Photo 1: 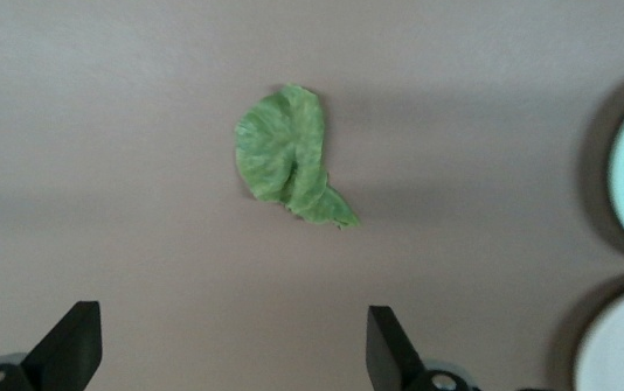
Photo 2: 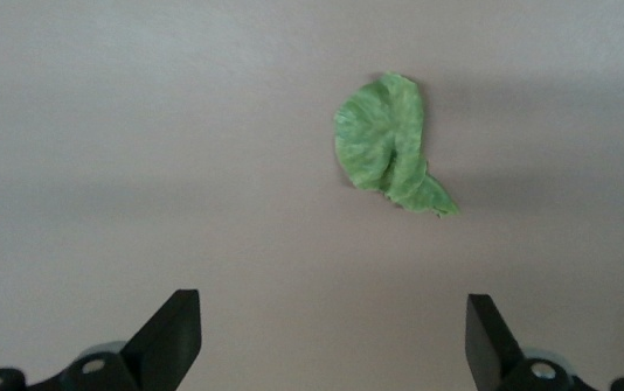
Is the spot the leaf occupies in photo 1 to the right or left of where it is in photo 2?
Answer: left
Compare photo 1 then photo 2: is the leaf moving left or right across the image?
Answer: right
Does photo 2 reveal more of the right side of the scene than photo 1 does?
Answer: no
